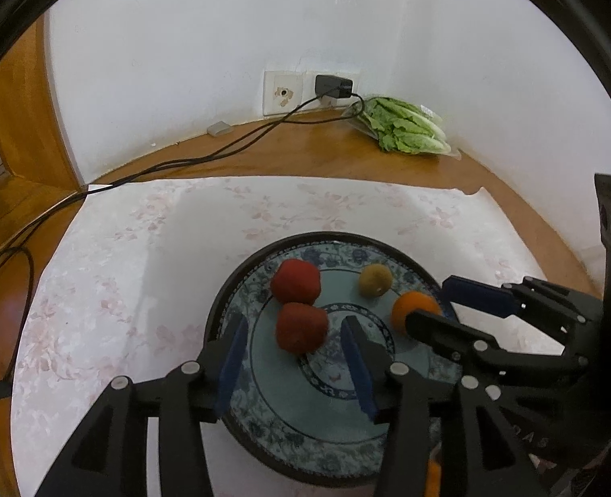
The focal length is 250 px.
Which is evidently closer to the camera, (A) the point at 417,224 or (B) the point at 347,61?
(A) the point at 417,224

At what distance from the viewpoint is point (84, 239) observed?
0.176 metres

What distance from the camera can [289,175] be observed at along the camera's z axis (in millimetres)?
289

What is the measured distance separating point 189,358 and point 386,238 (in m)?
0.196

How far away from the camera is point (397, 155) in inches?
15.15

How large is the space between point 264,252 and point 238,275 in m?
0.026

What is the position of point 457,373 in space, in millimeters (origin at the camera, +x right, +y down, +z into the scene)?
(107, 84, 131)

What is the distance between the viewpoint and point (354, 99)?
493 mm

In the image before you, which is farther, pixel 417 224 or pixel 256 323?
pixel 417 224

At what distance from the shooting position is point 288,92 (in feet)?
1.318

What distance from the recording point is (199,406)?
2.35 inches

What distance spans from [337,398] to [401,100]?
514 mm

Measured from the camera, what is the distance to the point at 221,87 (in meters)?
0.317

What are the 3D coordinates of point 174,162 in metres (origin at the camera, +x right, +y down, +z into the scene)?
(-0.173, -0.117, 0.282)

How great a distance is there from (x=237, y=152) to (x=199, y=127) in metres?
0.103

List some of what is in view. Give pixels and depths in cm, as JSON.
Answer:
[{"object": "blue-patterned plate", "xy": [263, 421], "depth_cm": 10.8}]

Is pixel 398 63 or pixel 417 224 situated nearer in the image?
pixel 417 224

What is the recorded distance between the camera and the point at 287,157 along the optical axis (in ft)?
1.050
